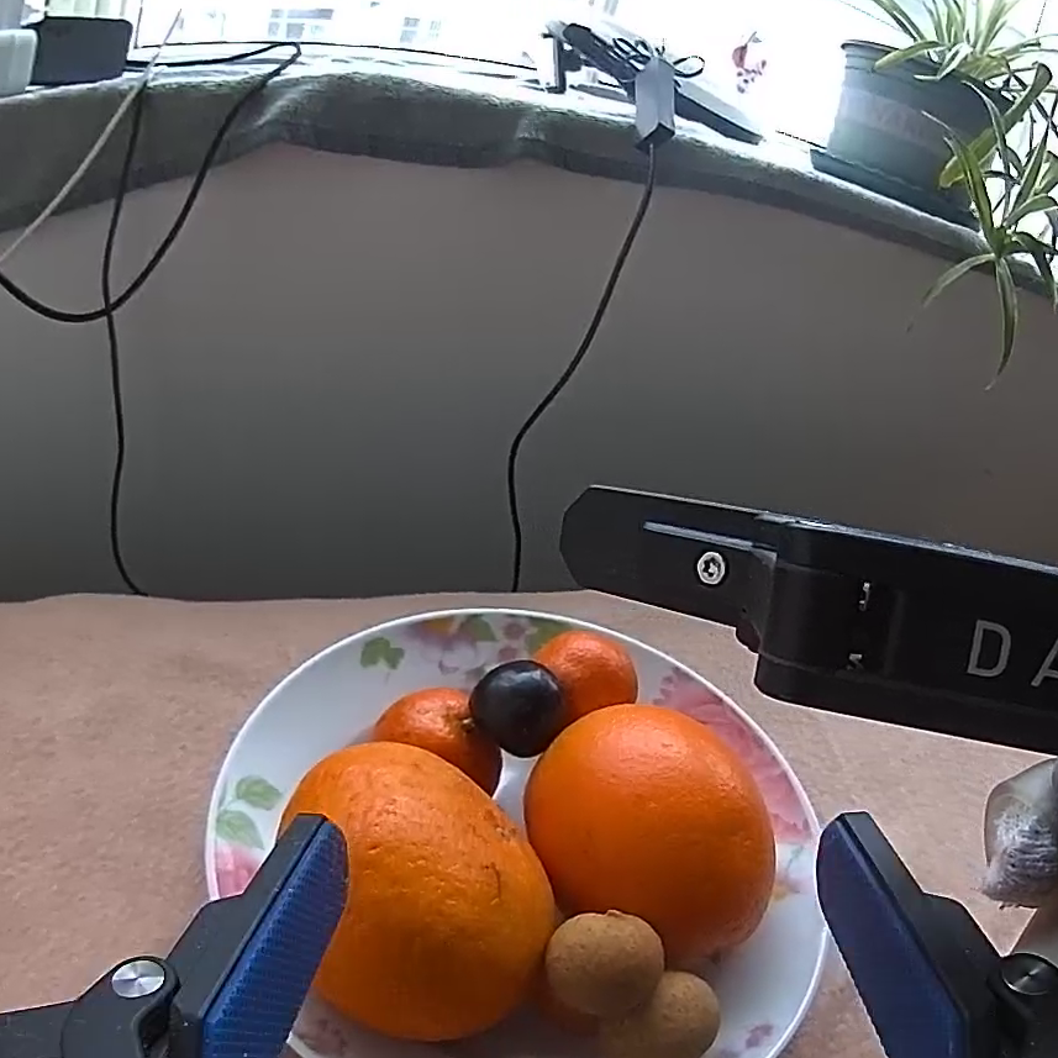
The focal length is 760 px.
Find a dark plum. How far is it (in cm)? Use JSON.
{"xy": [519, 710], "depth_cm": 21.0}
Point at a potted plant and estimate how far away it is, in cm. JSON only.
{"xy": [945, 111], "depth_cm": 37.6}
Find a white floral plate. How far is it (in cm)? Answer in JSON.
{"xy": [778, 1019], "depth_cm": 17.7}
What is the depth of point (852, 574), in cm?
7.7
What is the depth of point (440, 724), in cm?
21.3
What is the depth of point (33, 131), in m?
0.23
